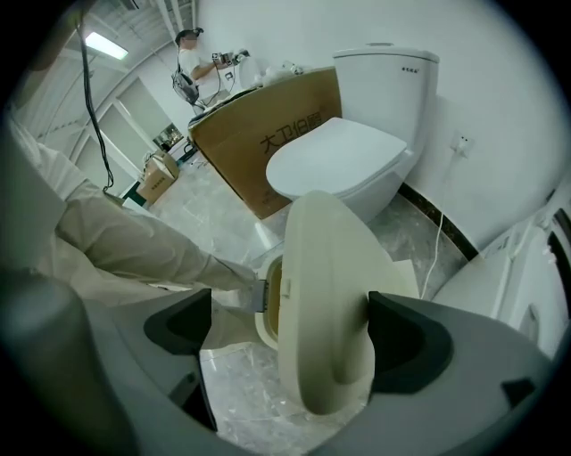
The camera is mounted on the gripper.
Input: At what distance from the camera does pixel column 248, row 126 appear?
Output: 44.6 centimeters
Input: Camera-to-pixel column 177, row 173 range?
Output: 206.5 centimeters
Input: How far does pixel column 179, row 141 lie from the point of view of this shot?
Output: 235.2 centimeters
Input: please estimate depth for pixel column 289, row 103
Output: 43.9 centimeters
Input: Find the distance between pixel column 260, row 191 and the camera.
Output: 68.0 centimeters
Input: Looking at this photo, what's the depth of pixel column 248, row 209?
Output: 93.5 centimeters
